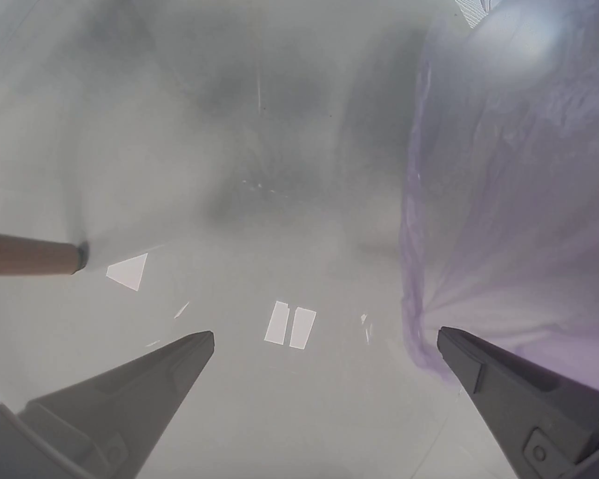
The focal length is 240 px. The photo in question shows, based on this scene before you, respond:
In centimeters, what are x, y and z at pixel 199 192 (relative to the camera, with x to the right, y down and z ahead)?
(-8.2, -3.7, 18.7)

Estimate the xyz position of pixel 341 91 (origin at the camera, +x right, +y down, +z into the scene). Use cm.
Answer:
(3.7, -13.4, 19.3)

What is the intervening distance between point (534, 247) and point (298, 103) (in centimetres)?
31.0

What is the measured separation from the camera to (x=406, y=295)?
20.1cm

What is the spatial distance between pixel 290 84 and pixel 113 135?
0.172 m

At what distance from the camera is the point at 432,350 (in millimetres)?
203

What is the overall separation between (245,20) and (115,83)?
0.147 metres

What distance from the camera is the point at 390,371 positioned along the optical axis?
200mm

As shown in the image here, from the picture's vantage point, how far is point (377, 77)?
195 mm

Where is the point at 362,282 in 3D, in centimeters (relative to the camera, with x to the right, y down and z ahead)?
(5.2, 3.6, 19.7)

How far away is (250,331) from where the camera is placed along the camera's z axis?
192 millimetres

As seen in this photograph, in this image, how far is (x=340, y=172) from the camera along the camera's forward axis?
195 mm

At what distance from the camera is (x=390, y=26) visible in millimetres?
195

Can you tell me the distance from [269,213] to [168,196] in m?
0.086

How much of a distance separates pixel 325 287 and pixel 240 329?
0.077 metres

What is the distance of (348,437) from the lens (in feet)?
0.650

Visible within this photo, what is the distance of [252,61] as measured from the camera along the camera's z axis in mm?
188

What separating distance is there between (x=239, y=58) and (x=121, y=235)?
0.191 metres

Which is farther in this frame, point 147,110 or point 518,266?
point 518,266
